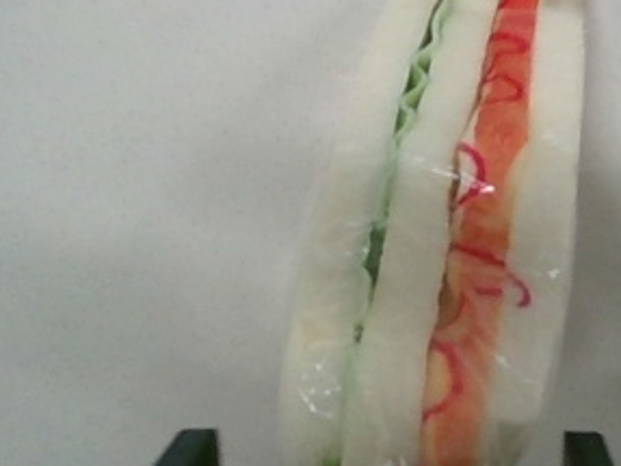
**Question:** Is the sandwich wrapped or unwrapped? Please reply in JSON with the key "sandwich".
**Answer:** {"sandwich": "wrapped"}

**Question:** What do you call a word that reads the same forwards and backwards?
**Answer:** A palindrome

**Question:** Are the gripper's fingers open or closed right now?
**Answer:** Open

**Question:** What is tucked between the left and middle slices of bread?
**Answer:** A green leafy layer

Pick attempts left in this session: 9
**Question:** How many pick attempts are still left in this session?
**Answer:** 9 pick attempts

**Question:** What's the camera's distance to the sandwich at 442,293?
**Answer:** About 6.2 inches

